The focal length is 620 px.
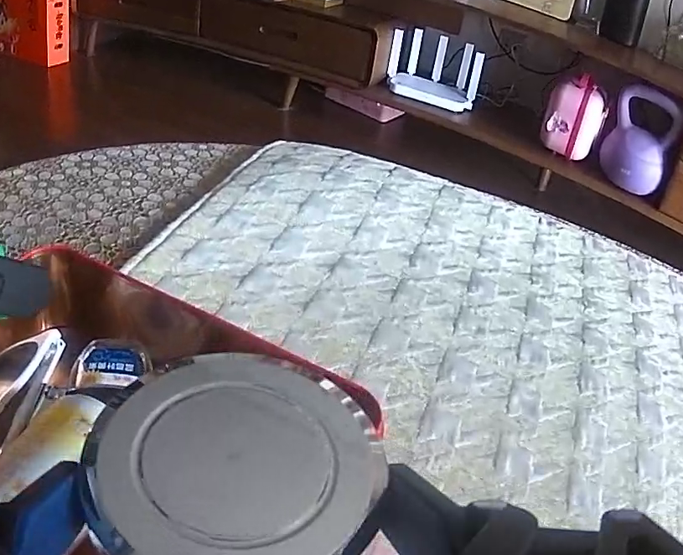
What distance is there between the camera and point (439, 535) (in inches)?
3.89

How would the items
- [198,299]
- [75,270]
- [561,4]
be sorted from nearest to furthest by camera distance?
[75,270] → [198,299] → [561,4]

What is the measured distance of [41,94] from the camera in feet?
5.824

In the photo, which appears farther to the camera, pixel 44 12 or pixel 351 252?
pixel 44 12

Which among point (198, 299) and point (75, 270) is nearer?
point (75, 270)

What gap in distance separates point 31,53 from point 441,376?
2164 mm

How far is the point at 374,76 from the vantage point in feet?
5.457

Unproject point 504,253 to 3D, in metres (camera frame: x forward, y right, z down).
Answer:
(0.466, 0.125, -0.019)

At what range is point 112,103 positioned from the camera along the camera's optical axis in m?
1.758

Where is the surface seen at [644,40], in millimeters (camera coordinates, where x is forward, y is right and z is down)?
(1561, 894, -683)

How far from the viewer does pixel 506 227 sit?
488mm

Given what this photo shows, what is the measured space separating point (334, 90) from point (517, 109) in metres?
0.565

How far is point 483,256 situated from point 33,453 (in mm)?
345

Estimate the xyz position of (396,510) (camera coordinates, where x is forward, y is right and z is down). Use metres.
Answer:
(0.109, 0.011, 0.042)

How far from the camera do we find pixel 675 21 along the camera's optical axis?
149.8cm

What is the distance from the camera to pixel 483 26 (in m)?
1.700

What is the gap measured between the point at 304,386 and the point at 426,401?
21.5 centimetres

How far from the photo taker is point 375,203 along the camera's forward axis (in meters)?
0.467

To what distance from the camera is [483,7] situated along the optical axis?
4.989ft

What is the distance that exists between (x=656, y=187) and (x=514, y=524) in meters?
1.605

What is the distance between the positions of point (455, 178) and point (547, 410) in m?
1.401

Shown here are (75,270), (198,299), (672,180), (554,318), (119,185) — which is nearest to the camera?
(75,270)

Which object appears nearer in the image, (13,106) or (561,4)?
(561,4)
